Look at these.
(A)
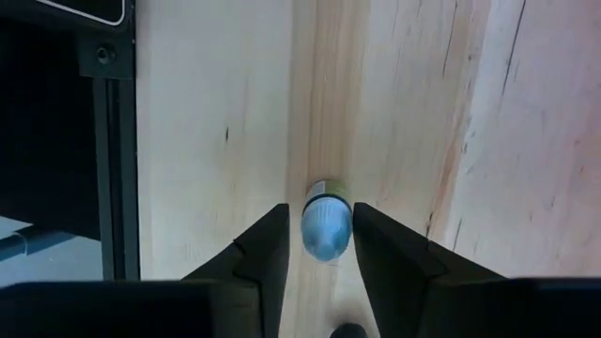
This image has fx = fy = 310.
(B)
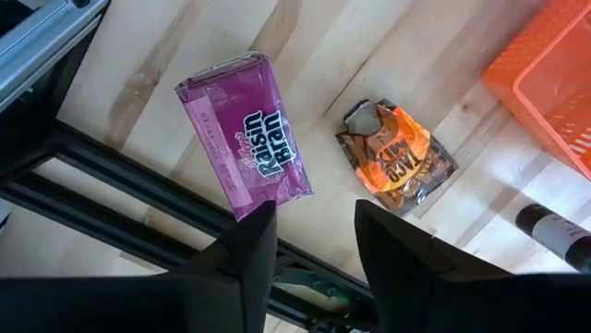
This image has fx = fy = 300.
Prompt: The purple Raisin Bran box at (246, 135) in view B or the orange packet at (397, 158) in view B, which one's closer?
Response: the purple Raisin Bran box

